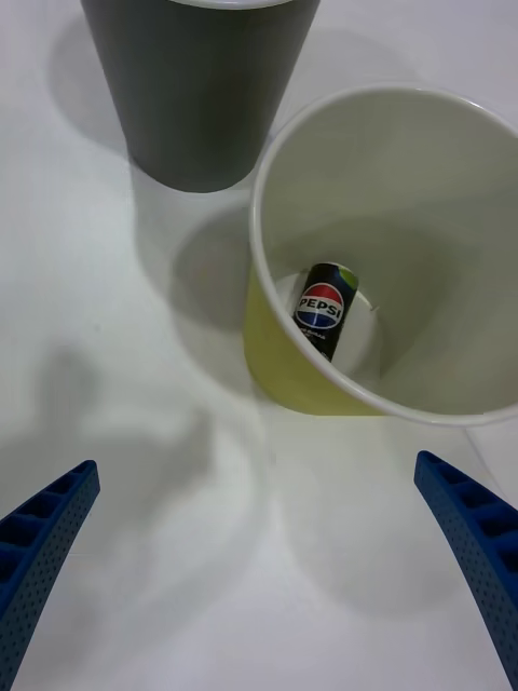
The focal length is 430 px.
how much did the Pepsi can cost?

Can't tell the can's price from the photo.

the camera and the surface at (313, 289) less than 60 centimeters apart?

yes

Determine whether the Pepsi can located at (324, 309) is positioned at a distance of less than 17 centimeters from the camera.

no

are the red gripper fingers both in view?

Both are partly in view, but they're blue, not red.

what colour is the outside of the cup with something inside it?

It's yellow on the outside.

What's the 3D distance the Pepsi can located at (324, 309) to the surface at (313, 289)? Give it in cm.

2.4

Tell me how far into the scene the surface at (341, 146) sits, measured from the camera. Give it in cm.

28.2

